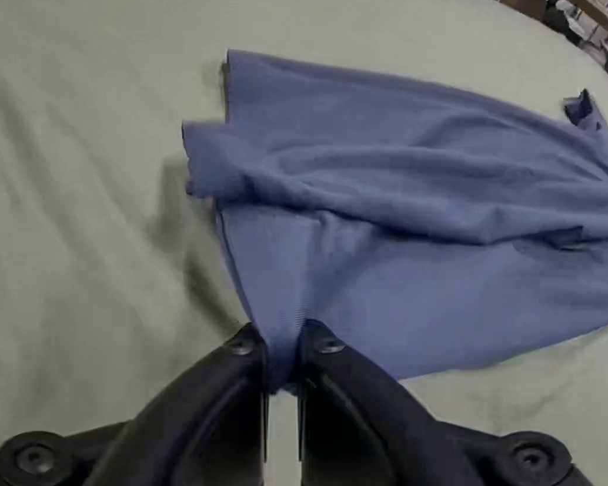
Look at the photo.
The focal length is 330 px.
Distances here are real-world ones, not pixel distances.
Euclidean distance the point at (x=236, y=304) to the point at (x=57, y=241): 106 millimetres
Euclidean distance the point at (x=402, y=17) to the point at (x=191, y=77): 348 millimetres
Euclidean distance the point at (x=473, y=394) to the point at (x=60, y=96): 348 millimetres
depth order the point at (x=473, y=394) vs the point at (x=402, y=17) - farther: the point at (x=402, y=17)
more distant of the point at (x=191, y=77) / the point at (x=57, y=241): the point at (x=191, y=77)
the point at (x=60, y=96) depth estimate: 192 millimetres
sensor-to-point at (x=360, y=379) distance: 81 millimetres
